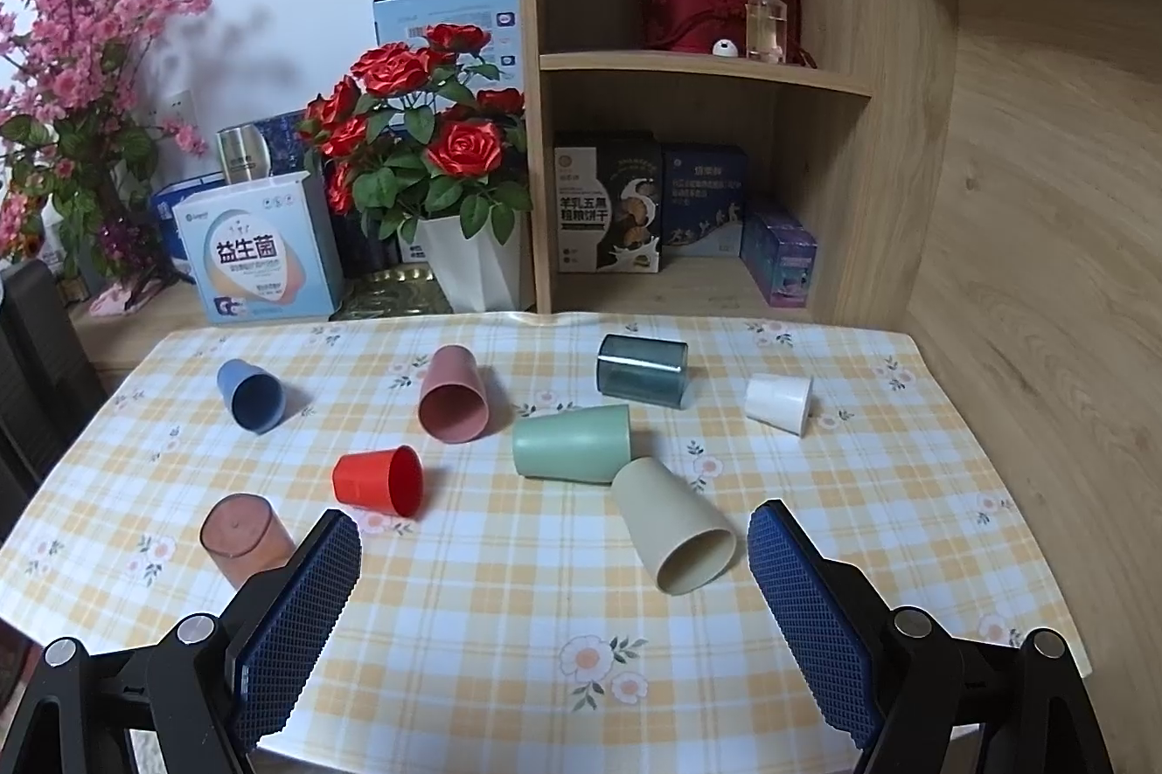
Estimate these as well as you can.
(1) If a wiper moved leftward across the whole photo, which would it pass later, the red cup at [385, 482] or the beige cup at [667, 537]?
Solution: the red cup
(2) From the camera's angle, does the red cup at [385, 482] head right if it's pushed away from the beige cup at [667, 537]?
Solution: no
